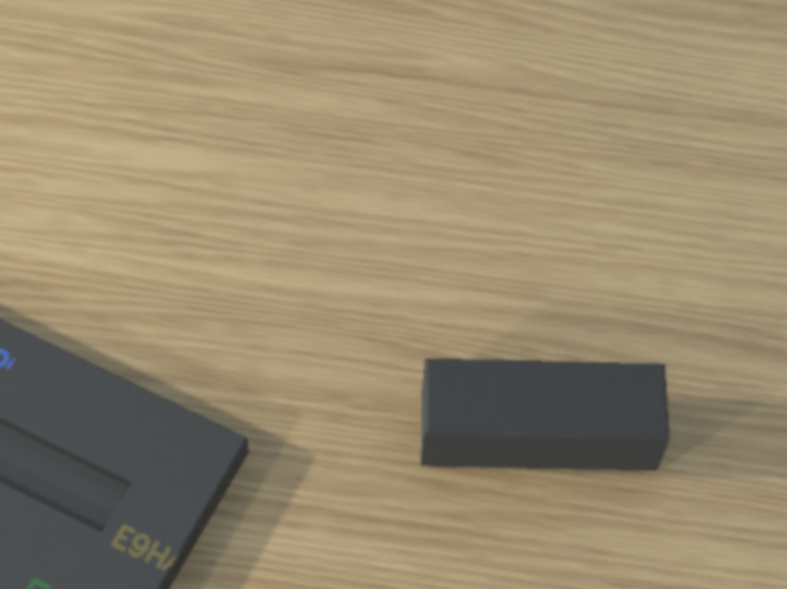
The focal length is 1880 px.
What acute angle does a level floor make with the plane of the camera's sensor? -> approximately 27 degrees
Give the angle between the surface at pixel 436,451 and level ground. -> approximately 90 degrees
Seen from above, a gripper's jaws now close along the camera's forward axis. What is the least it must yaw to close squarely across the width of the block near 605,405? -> approximately 1 degree
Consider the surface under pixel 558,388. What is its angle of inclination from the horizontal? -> approximately 0 degrees
